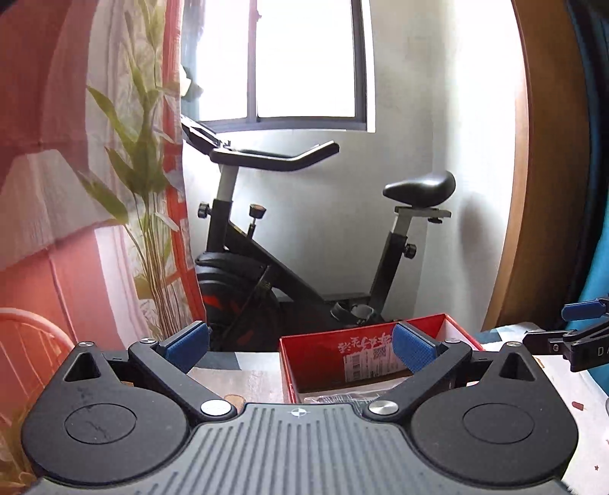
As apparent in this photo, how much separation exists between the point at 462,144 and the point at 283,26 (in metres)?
0.967

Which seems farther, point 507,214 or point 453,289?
point 453,289

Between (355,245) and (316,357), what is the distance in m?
0.828

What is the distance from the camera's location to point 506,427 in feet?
0.139

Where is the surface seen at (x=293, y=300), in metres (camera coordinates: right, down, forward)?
(-0.020, 0.153, 0.996)

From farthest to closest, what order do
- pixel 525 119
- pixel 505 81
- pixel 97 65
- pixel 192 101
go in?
pixel 192 101 → pixel 505 81 → pixel 525 119 → pixel 97 65

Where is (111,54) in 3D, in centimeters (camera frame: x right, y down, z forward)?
(-32.6, -35.2, 31.7)

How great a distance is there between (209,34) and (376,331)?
1468 millimetres

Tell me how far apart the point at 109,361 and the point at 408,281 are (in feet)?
4.455

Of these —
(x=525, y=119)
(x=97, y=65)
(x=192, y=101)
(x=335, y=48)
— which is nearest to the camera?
(x=97, y=65)

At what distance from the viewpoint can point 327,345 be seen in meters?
0.445

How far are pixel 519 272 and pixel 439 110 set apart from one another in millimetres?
748

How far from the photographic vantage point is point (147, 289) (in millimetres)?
548

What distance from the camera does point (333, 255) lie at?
123.6 centimetres

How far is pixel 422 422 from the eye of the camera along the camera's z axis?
0.051 metres

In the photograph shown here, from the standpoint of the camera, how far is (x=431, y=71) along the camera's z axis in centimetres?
95.4

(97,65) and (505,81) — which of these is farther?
(505,81)

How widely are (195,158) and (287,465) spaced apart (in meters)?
1.215

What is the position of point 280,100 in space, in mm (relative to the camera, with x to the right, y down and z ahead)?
(-85, -714, 1165)

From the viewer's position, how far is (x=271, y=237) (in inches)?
47.77

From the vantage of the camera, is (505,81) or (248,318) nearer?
(505,81)

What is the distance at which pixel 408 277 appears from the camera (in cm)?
129.0

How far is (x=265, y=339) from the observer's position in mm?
1016
